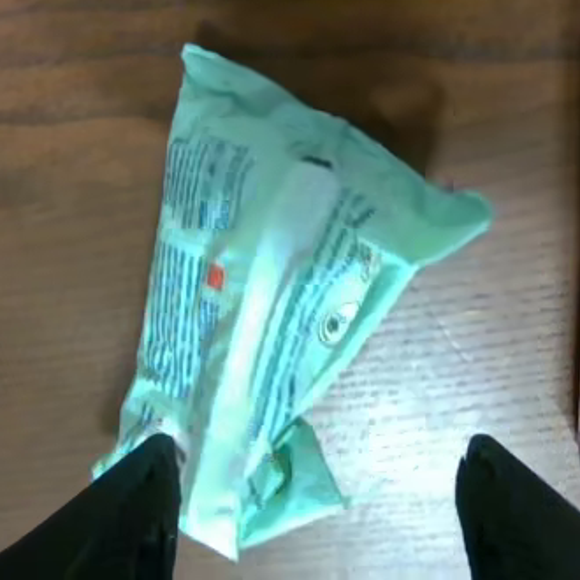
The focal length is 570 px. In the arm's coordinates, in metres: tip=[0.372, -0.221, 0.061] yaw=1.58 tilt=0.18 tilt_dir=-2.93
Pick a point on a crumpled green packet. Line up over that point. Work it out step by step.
Crumpled green packet: pixel (278, 299)
Spot straight below the gripper: (319, 373)
Offset right in the picture ≈ -0.009 m
Offset up in the picture ≈ 0.018 m
Picture right, in the arm's axes = (cos(yaw), sin(yaw)) = (cos(1.58), sin(1.58)) = (-0.009, 1.000)
Picture up, in the arm's axes = (-sin(yaw), cos(yaw)) = (-1.000, -0.009)
Move = offset right × picture right + offset up × picture up = -0.009 × (-0.009, 1.000) + 0.018 × (-1.000, -0.009) = (-0.018, -0.009) m
Target = tip + move = (0.372, -0.221) + (-0.018, -0.009) = (0.354, -0.230) m
Length of the move = √((-0.018)² + (-0.009)²) = 0.02012 m
Lined up before moving (within 0.02 m)? 0.02012 ≥ 0.02, so no
